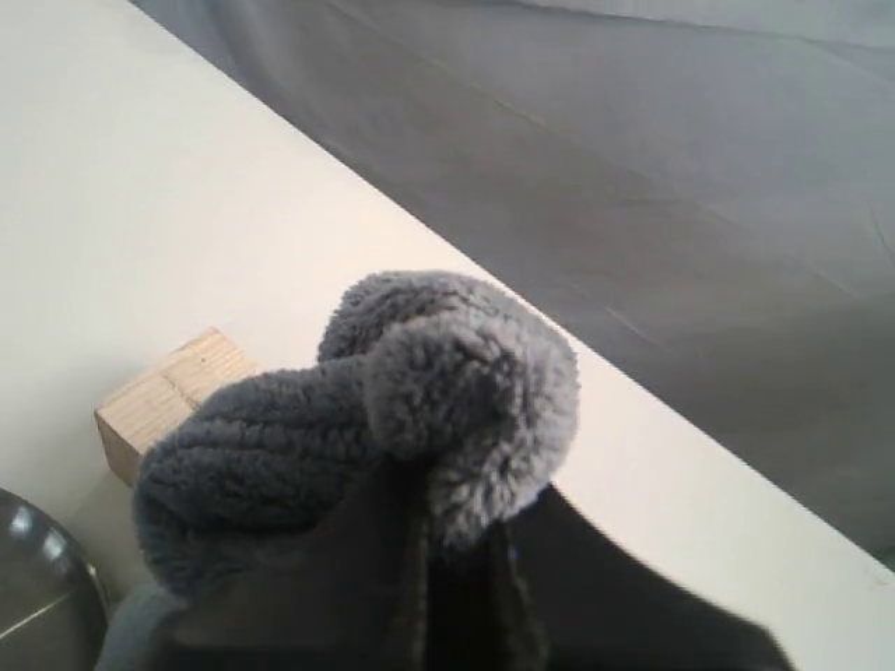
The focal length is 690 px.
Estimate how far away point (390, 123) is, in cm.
120.0
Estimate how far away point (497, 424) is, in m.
0.093
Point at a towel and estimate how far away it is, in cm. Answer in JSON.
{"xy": [421, 406], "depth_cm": 9.6}
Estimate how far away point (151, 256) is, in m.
0.540
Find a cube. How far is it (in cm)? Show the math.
Location: (175, 399)
Edge pixels: (106, 454), (230, 339)
Size in the image = sqrt((230 - 106)^2 + (454 - 339)^2) = 169 px
True size: about 9.7 cm
Distance from the camera = focal length * true size / size in the image = 690 * 9.7 / 169 = 39.6 cm
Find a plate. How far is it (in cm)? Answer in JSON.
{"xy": [42, 589], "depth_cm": 38.3}
